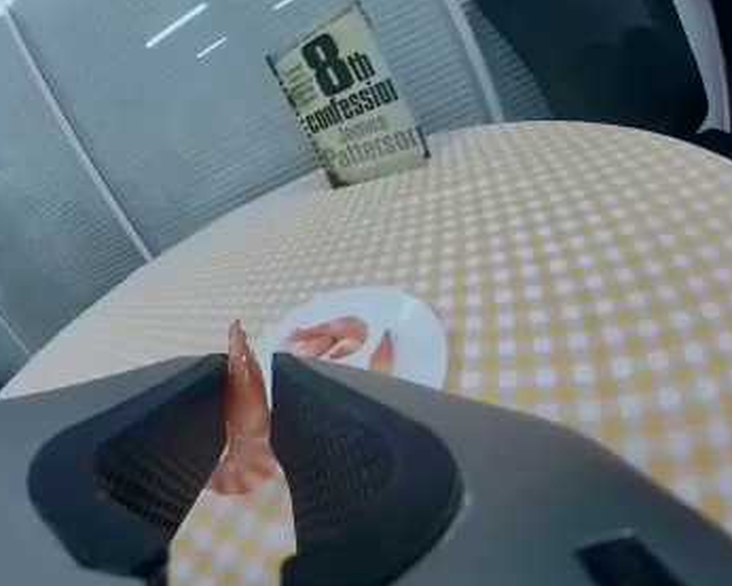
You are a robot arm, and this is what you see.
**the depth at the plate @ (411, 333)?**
~227 millimeters.

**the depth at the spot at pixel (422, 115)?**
~748 millimeters.

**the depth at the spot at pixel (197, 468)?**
~90 millimeters.

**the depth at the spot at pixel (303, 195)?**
~578 millimeters.

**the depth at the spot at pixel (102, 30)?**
~442 millimeters.

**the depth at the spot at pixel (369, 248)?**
~343 millimeters.

